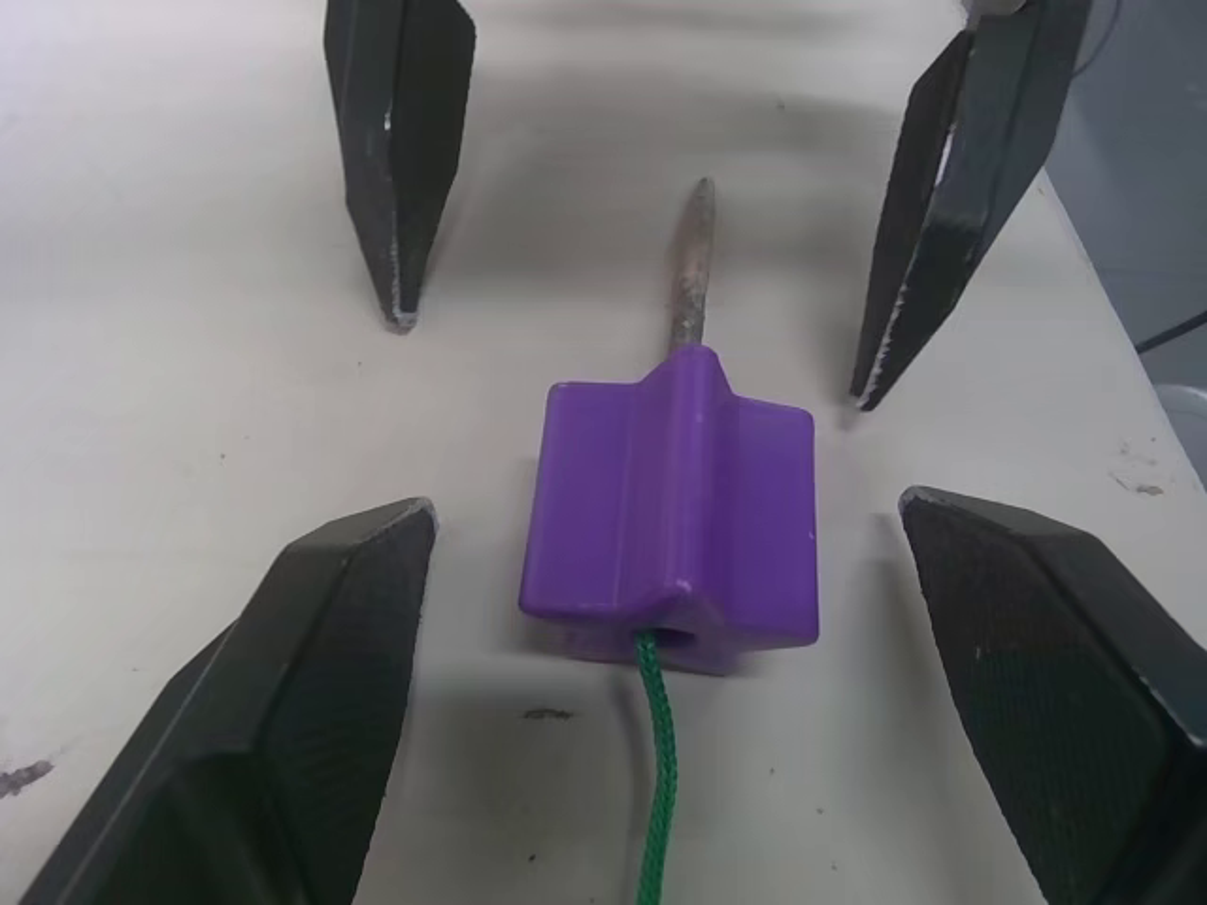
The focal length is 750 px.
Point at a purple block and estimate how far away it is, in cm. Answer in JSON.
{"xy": [672, 508], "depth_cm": 7.4}
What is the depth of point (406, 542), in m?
0.090
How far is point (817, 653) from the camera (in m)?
0.097
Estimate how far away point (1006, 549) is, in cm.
7.5
